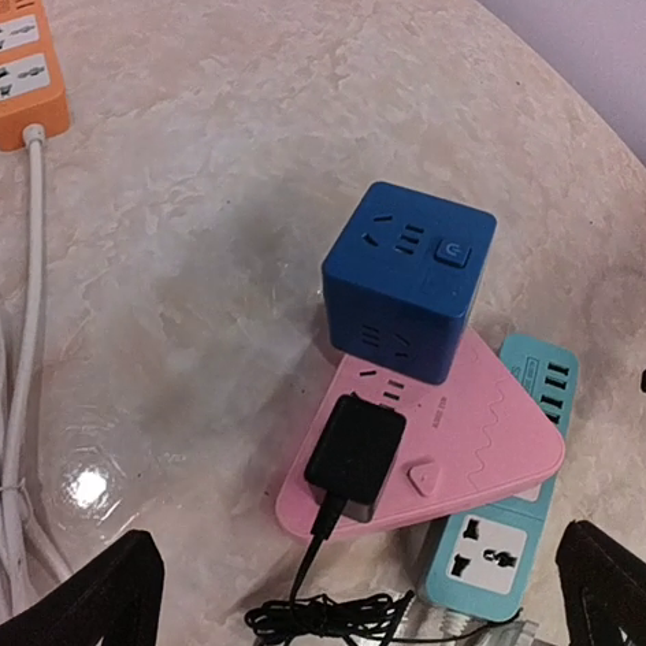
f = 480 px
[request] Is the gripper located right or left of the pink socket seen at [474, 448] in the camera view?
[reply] left
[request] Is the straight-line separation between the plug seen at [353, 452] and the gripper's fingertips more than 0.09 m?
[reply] No.
